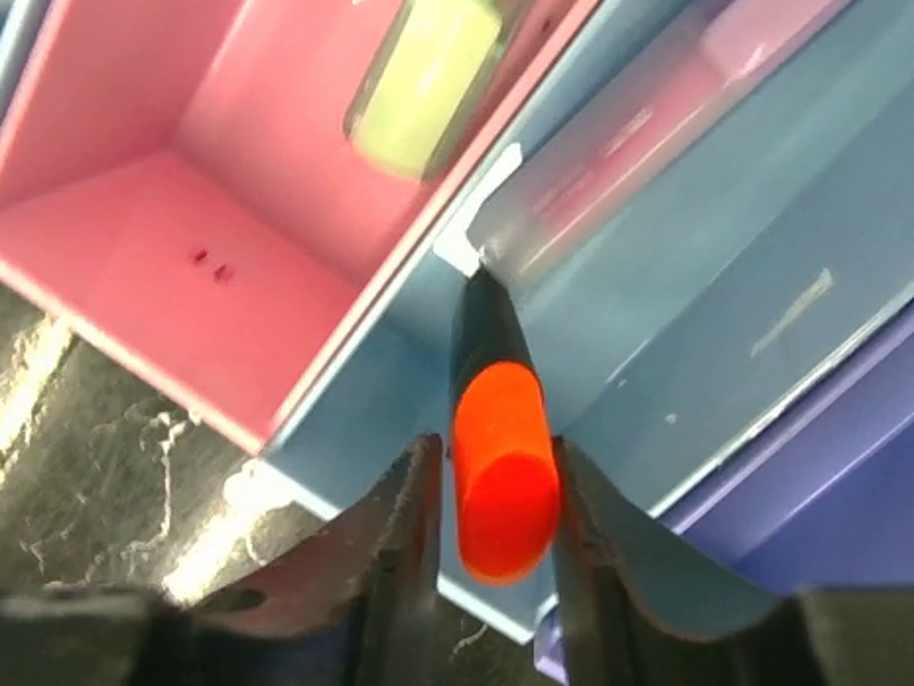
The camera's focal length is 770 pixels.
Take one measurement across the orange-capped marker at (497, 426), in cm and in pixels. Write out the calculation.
True size ≈ 1.7 cm
Endpoints: (452, 430), (546, 423)
Size in pixels = √((546 − 452)² + (430 − 423)²) = 94 px
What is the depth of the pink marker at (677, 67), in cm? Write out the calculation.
True size ≈ 2.2 cm
Endpoints: (654, 41), (720, 115)
Size in pixels = √((720 − 654)² + (115 − 41)²) = 99 px
Distance from the camera = focal length × true size / size in pixels = 770 × 2.2 / 99 = 17.1 cm
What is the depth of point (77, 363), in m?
0.252
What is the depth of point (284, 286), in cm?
20.0
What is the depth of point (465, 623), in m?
0.283
